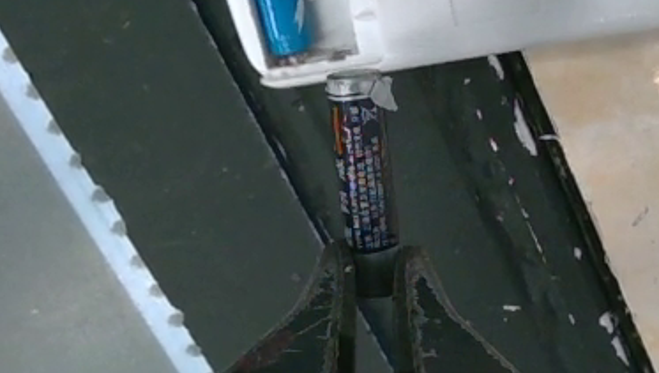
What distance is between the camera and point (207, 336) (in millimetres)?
227

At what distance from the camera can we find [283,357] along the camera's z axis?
91mm

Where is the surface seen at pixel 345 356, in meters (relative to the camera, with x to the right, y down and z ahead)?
(0.002, 0.020, 0.091)

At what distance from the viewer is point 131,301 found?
233 mm

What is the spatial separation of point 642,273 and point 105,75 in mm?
147

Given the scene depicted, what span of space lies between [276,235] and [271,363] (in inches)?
4.62

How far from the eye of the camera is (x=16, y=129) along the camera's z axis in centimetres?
21.7

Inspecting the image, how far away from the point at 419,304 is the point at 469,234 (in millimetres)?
93

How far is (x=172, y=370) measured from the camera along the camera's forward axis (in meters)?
0.240

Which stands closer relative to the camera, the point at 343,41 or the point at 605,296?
the point at 343,41

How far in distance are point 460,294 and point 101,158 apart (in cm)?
10.3

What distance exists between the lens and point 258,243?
0.683ft

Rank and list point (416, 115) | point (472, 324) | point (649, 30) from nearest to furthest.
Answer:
point (649, 30), point (416, 115), point (472, 324)

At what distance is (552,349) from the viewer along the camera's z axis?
0.205 m

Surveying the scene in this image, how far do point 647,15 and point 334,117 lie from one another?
68 millimetres

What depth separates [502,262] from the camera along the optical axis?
199mm

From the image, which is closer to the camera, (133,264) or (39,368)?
(133,264)

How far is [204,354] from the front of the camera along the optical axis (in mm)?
230

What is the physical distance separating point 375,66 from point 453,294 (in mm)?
71

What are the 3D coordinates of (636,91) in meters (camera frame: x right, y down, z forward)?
(0.072, -0.022, 0.171)

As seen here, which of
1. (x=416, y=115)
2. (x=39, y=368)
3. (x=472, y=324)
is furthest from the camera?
(x=39, y=368)

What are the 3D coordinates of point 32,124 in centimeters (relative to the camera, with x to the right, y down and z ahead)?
(-8.0, -1.7, 21.5)

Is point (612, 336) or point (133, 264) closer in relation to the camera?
point (612, 336)
